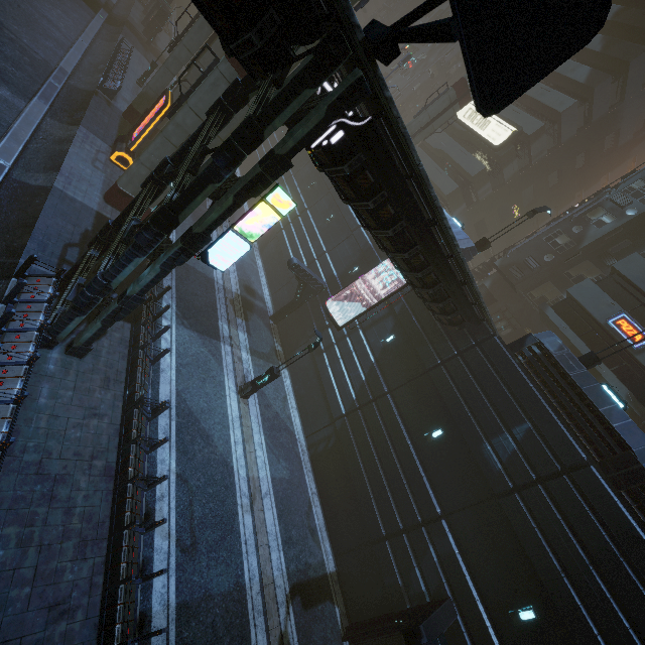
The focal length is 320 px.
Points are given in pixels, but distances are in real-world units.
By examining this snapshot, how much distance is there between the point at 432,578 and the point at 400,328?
11504 mm

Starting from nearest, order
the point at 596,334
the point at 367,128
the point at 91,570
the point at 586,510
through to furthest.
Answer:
the point at 367,128
the point at 91,570
the point at 586,510
the point at 596,334

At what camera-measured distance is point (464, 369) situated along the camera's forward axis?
612 inches

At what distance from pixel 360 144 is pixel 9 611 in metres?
13.1

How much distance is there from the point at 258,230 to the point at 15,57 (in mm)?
22535

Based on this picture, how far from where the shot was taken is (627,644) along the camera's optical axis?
387 inches

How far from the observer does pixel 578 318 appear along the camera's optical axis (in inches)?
872

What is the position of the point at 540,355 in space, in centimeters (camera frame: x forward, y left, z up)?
(1439, -974, -146)

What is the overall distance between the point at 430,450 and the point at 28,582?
1418cm

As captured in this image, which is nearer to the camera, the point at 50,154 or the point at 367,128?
the point at 367,128

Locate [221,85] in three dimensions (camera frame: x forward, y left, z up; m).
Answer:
(14.07, 4.42, 10.35)

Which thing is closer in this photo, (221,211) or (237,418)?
(221,211)

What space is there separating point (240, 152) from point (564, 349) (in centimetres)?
1535

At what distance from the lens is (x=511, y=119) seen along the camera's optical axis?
110 feet

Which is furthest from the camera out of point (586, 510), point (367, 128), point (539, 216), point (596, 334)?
point (539, 216)

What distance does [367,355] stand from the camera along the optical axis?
18906 millimetres

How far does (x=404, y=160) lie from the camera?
365 inches

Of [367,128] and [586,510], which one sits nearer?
[367,128]

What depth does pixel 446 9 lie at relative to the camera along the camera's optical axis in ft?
157

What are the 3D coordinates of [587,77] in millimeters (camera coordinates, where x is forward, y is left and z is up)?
(30516, -25032, 23220)

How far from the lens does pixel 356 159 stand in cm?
780

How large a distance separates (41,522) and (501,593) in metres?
15.1

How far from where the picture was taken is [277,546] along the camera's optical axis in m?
13.5
